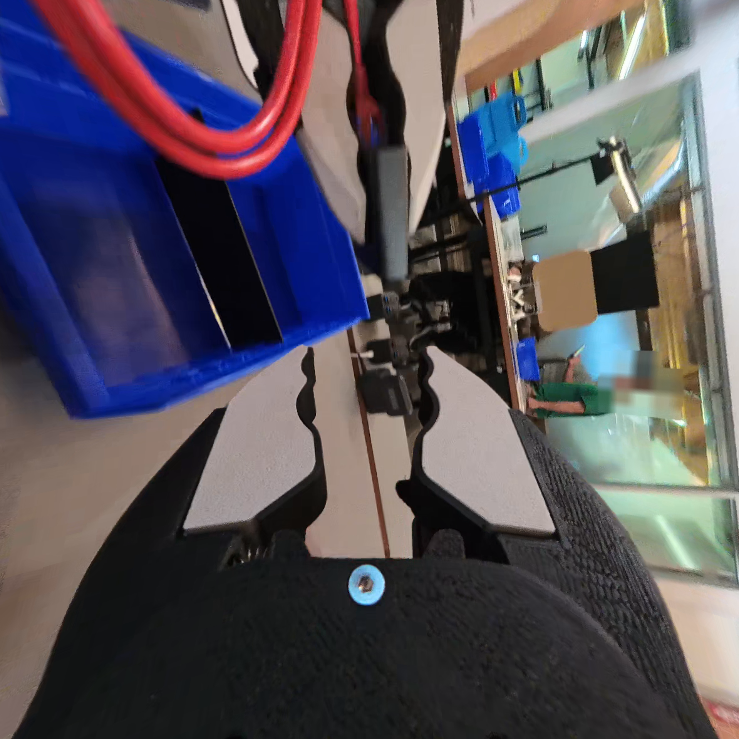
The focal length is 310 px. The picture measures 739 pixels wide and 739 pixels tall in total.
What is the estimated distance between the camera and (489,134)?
5.887ft

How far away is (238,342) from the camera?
0.33 m

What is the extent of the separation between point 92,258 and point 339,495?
0.40m

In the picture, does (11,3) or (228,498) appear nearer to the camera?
(228,498)

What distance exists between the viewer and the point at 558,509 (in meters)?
0.07

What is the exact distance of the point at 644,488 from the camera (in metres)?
3.17

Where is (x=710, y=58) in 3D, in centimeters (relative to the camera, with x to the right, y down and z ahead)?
(281.2, -257.5, 255.9)

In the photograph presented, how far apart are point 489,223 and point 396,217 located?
1.62 metres

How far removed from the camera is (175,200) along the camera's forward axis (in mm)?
291

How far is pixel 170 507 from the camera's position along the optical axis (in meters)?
0.07

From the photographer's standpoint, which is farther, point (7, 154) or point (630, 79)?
point (630, 79)

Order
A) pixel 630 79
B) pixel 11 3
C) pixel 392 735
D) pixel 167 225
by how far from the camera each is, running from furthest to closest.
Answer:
pixel 630 79 > pixel 167 225 > pixel 11 3 > pixel 392 735

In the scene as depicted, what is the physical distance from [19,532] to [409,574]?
27.3 centimetres

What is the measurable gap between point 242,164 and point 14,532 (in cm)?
25.8

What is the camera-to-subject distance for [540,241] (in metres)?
3.39

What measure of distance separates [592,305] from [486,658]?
169.3 cm

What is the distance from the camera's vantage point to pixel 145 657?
0.140 ft

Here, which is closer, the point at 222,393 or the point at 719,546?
the point at 222,393

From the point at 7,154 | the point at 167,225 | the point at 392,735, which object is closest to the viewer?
the point at 392,735

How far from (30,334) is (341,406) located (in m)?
0.37

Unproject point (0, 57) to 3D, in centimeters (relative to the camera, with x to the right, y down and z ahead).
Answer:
(-20.1, -17.0, 16.8)

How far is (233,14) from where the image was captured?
39.0 cm

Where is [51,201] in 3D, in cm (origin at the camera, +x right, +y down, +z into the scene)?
(-22.8, -12.0, 22.1)
